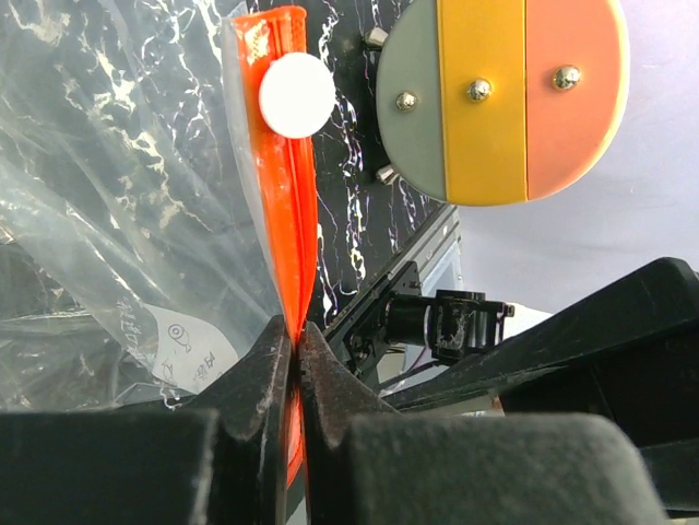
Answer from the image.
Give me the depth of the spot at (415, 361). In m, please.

approx. 0.694 m

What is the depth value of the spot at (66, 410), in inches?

approx. 10.3 in

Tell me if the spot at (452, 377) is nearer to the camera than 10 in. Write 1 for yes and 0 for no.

1

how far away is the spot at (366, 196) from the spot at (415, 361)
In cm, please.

approx. 26.7 cm

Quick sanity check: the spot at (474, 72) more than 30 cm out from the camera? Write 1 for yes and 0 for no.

1

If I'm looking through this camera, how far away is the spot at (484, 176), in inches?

approx. 19.6 in

